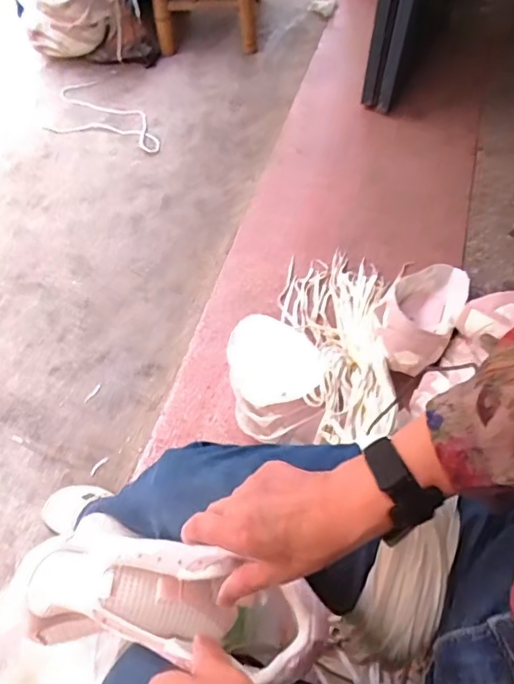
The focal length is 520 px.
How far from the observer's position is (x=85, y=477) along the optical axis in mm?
943

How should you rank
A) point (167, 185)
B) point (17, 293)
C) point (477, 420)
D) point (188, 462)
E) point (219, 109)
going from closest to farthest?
point (477, 420) → point (188, 462) → point (17, 293) → point (167, 185) → point (219, 109)

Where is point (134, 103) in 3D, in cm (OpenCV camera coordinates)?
(-36.2, -70.5, 152.9)

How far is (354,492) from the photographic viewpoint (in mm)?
355

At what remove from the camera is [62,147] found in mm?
1470

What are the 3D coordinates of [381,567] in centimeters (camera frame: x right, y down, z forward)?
(9.9, 17.7, 41.4)

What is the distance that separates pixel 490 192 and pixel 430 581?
111.6 centimetres

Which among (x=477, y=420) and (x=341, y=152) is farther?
(x=341, y=152)

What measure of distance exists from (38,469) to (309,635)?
705 mm

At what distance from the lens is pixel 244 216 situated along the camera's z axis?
1.26 m

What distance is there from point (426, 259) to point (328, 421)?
1.855 feet

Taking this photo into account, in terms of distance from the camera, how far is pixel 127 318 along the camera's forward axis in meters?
1.12

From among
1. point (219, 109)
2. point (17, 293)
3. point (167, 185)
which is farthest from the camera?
point (219, 109)

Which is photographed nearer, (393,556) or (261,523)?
(261,523)

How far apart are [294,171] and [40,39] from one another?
90.9cm

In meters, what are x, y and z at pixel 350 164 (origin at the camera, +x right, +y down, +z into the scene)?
(0.241, -0.455, 1.314)

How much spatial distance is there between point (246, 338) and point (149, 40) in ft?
3.76

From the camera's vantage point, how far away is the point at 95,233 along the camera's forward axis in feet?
4.10

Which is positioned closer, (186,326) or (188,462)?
(188,462)

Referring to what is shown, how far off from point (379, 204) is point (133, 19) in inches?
37.31

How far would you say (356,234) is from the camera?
1201 mm

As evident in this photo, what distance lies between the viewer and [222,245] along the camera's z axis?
1.20m

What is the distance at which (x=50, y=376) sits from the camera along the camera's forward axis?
1044 mm
